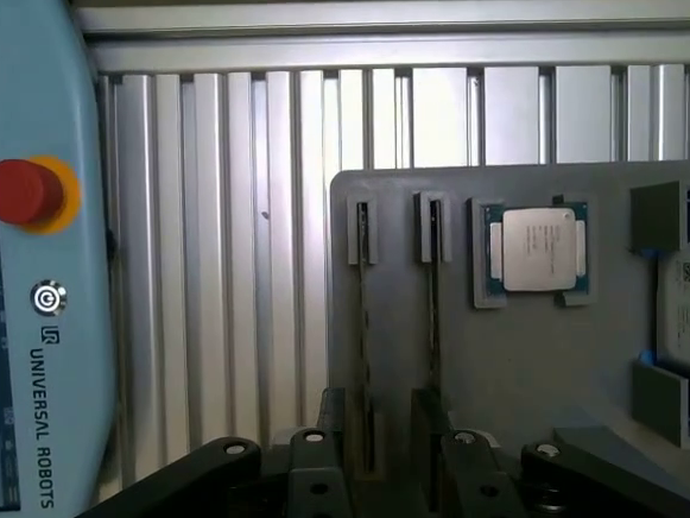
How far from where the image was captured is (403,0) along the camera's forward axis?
0.258 metres

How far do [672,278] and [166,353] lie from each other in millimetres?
272

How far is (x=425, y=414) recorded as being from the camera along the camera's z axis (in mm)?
130

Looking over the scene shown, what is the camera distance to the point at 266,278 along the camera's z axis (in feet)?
0.876

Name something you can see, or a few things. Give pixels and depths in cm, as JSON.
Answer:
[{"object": "ram", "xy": [365, 324], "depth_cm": 25.1}]

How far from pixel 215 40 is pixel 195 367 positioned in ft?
0.608

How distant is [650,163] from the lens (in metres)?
0.252

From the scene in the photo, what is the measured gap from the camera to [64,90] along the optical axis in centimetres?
21.9

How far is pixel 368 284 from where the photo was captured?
0.834ft

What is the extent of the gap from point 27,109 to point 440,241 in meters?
0.207

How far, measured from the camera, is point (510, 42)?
10.19 inches

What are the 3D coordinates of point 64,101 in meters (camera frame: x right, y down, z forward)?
(-0.133, -0.075, 0.219)

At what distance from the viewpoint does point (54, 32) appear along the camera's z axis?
0.717 feet

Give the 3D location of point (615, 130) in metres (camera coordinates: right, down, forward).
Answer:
(0.153, -0.073, 0.262)

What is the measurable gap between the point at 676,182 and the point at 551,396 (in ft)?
0.407
